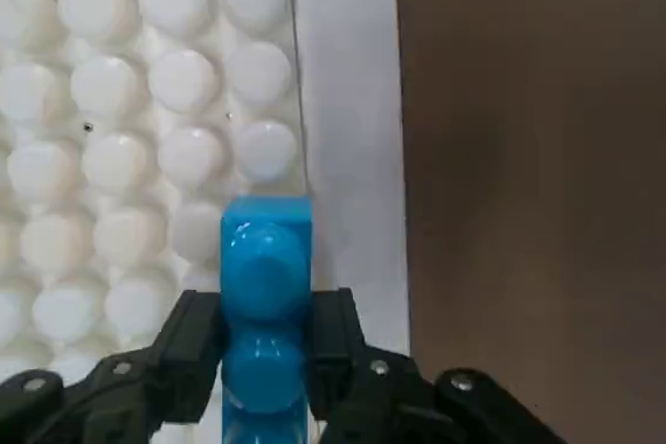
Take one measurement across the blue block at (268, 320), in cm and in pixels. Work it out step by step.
Real size ≈ 2.3 cm
Endpoints: (225, 319), (304, 321)
Size in pixels = √((304 − 225)² + (321 − 319)²) = 79 px
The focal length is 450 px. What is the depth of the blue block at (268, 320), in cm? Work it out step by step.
Distance from the camera = focal length × real size ÷ size in pixels = 450 × 2.3 ÷ 79 = 13.1 cm
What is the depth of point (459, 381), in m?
0.089
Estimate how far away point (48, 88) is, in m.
0.181
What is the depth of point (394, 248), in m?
0.218
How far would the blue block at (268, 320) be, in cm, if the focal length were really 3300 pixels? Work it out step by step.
Distance from the camera = focal length × real size ÷ size in pixels = 3300 × 2.3 ÷ 79 = 96.1 cm
